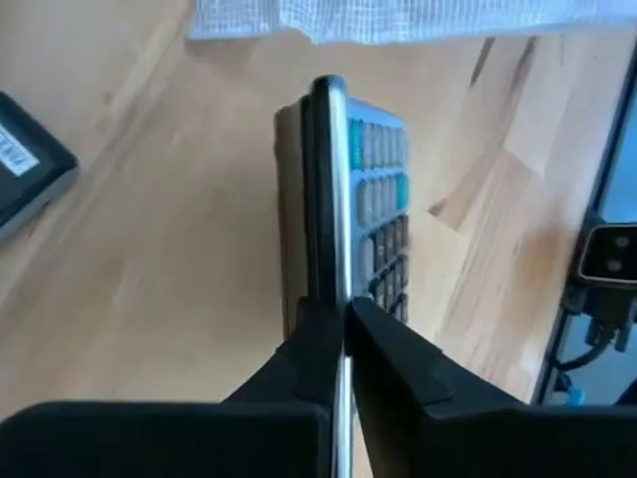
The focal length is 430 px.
Prompt: Determine whether the spot at (579, 86) or the spot at (203, 384) is closer to the camera.
Response: the spot at (203, 384)

Prompt: For this image, determine the depth of the spot at (337, 105). Answer in centimeters. Round it. Don't use digits.
Response: nine centimetres

Prompt: Quick one: how much further out is the spot at (380, 79) than the spot at (177, 375), in centimeters? Round it. Don't use digits.
Response: six centimetres

Prompt: Order the spot at (596, 381) and the spot at (447, 166) by distance to the camera: which is closest?
Response: the spot at (447, 166)

Prompt: need distance the spot at (447, 166) to the spot at (337, 105)
Answer in centimeters. Round it. Don't use digits.
Response: twenty-one centimetres

Prompt: If you stretched a string from the spot at (579, 86) straight to the spot at (203, 384), how long would it be, in centimeters? Round it. Don't use digits.
Response: thirty-five centimetres

Prompt: I want to know how far the spot at (380, 79) is from the spot at (177, 375). Answer in centimeters. Round it. Don't use digits.
Response: twenty centimetres

